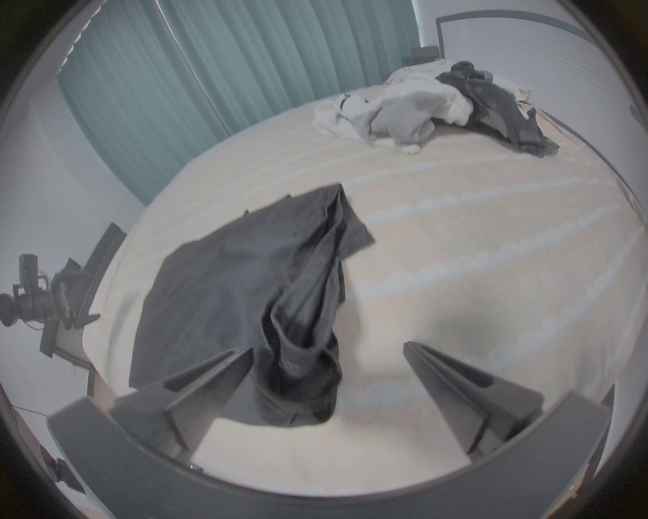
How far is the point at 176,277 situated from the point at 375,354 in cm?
26.0

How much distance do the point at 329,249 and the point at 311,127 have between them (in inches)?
18.96

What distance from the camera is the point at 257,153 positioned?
451mm

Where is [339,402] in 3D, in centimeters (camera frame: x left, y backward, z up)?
(-1.0, -9.8, -9.6)

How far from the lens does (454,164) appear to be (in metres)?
0.189

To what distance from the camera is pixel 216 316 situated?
14.8 centimetres

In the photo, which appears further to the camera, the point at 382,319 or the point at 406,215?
the point at 406,215

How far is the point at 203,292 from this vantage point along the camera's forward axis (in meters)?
0.170

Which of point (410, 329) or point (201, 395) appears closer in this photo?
point (201, 395)

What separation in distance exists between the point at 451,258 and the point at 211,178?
634mm

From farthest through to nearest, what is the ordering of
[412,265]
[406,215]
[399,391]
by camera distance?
[406,215] → [412,265] → [399,391]

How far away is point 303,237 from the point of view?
0.160 meters

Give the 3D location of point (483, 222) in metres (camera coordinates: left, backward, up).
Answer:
(-0.158, -0.133, 0.037)

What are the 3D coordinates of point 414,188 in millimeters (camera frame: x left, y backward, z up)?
(-108, -184, 85)

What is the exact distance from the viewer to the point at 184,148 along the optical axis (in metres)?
1.219

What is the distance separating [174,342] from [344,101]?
1.644 ft

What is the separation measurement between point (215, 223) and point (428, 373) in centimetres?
35.1

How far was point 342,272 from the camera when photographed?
5.87 inches

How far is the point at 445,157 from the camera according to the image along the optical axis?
20.2 cm

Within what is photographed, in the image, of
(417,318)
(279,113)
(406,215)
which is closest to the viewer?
(417,318)

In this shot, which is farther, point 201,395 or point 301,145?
point 301,145

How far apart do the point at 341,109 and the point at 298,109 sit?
27.88 inches

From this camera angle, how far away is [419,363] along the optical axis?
0.075 m
